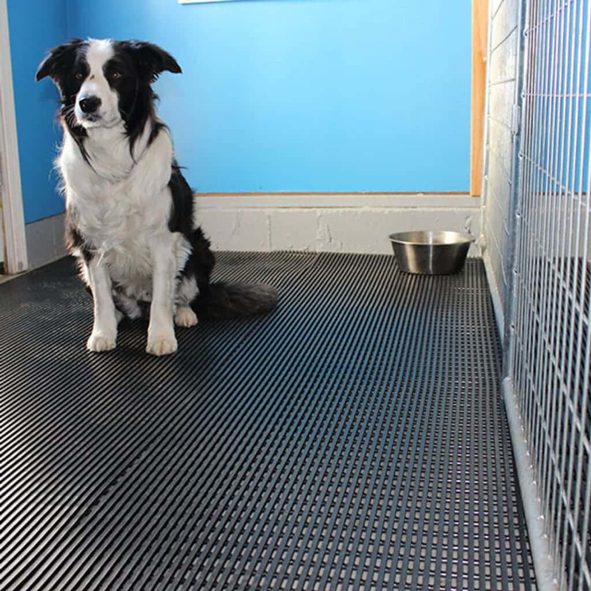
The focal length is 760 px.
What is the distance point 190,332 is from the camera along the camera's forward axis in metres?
2.96

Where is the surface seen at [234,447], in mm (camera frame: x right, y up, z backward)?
(-158, -392, -1978)

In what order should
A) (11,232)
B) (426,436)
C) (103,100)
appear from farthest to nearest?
(11,232) > (103,100) > (426,436)

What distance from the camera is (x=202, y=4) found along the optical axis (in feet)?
13.6

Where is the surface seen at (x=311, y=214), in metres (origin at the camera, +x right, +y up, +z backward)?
(0.09, 0.45, -4.26)

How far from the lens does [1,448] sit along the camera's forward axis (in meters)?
2.01

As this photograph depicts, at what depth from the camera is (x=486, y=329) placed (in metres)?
2.86

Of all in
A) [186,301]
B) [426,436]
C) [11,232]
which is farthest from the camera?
[11,232]

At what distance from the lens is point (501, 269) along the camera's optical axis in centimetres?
290

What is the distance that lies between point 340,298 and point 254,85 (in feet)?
4.98

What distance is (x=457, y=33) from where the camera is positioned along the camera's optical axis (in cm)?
391

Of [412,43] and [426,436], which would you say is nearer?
[426,436]

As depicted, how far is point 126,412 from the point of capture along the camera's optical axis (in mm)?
2213

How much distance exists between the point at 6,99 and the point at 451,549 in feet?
10.8

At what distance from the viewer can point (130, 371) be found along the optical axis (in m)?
2.56

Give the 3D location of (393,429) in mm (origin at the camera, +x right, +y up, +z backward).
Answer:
(264, -359, -2047)

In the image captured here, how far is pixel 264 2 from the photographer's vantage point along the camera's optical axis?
4.09m

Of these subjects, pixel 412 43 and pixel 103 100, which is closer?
pixel 103 100

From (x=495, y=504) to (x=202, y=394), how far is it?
1.00 metres

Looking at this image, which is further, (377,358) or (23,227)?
(23,227)

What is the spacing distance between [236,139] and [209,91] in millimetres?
302

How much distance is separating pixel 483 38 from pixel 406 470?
2.74m

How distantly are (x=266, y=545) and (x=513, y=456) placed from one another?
682 millimetres
